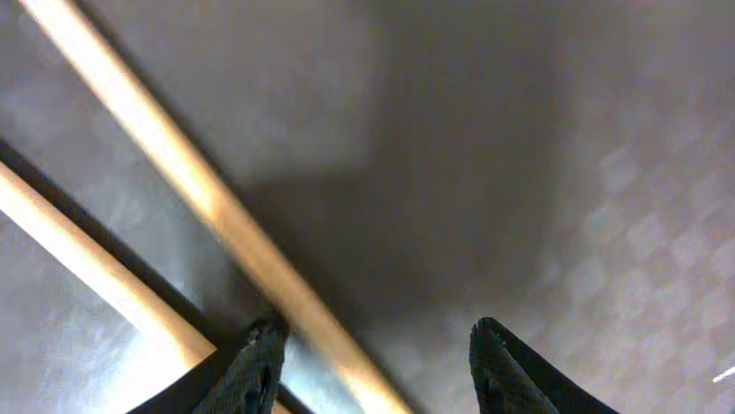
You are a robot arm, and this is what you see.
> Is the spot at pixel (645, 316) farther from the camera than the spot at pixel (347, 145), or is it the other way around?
the spot at pixel (645, 316)
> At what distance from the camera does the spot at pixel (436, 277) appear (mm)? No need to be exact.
107mm
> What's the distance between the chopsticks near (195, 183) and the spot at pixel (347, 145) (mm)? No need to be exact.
39mm
